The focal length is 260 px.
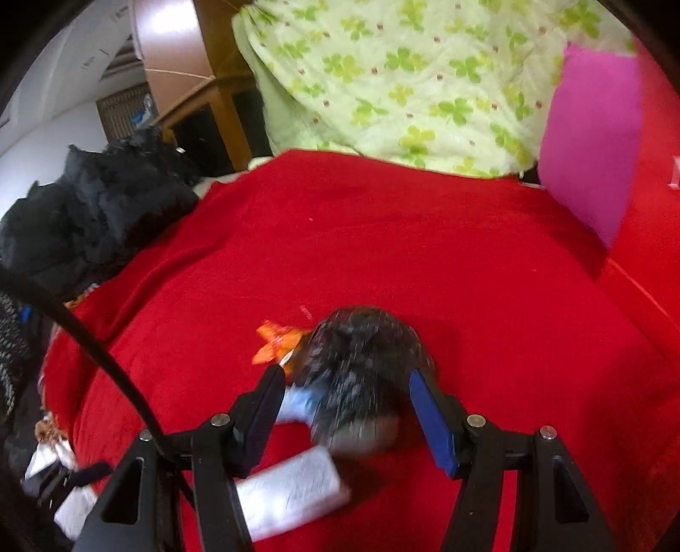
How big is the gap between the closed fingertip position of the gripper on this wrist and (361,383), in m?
0.035

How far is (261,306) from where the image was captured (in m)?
0.311

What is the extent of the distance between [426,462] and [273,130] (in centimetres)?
106.6

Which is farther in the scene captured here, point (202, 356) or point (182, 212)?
point (182, 212)

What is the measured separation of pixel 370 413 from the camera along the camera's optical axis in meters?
0.147

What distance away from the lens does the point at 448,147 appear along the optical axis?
1.826 ft

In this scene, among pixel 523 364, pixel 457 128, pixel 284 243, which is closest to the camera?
pixel 523 364

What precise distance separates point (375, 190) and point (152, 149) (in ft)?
2.789

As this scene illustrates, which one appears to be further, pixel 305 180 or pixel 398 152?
pixel 398 152

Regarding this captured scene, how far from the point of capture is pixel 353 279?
307 mm

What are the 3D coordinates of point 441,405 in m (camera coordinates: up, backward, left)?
(-0.039, -0.085, -0.036)

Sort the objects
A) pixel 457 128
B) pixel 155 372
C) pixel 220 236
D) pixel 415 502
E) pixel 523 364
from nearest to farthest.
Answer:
pixel 415 502
pixel 523 364
pixel 155 372
pixel 220 236
pixel 457 128

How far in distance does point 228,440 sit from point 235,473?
0.011 m

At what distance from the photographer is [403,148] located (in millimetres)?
594

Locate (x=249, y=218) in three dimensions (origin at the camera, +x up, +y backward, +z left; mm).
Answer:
(167, -500, 196)

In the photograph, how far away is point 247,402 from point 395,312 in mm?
190

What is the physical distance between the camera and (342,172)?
504mm

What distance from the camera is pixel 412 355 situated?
0.559 ft

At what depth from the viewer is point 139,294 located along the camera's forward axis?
0.406 m

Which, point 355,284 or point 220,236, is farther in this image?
point 220,236

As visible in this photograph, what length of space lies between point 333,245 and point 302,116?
0.700 meters

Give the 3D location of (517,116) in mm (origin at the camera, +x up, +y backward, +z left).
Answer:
(510, -466, -484)

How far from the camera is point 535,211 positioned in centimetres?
33.7

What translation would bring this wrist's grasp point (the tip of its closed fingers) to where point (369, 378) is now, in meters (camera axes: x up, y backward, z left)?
(-0.014, -0.029, -0.015)

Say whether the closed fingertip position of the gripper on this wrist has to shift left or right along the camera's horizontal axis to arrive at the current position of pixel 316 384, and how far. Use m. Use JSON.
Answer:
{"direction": "left", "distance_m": 0.020}

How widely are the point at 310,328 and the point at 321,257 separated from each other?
0.403 feet

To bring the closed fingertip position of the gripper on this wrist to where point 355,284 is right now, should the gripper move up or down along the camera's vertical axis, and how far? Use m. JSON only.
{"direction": "up", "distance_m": 0.054}
